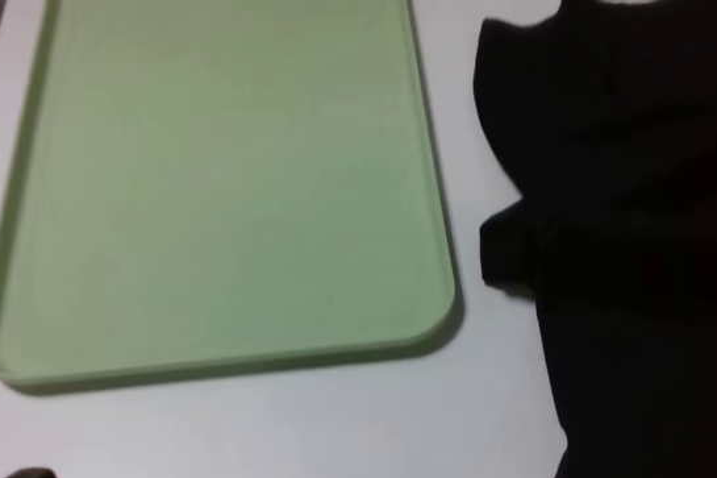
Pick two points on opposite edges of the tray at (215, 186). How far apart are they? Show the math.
Real size ≈ 27.3 cm
Opposite edges: (7, 196), (441, 196)
Size in the image = 441 - 7 = 434 px
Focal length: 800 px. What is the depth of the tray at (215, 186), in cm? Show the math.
Distance = focal length · real size / size in the image = 800 · 27.3 / 434 = 50.3 cm
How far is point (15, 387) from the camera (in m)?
0.443
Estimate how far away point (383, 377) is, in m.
0.431
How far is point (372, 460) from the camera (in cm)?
40.6
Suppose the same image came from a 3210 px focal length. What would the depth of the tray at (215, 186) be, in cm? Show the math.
Distance = focal length · real size / size in the image = 3210 · 27.3 / 434 = 201.9 cm
